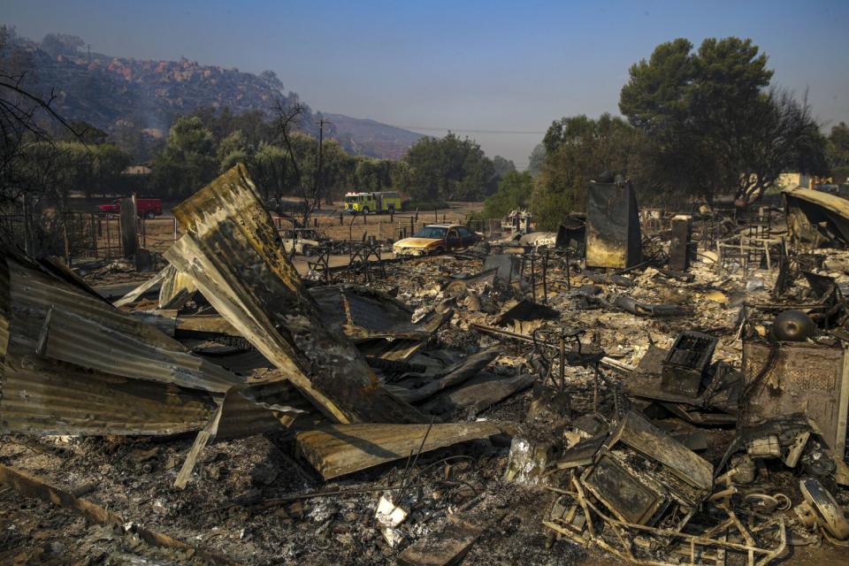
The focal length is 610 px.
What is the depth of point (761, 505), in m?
4.668
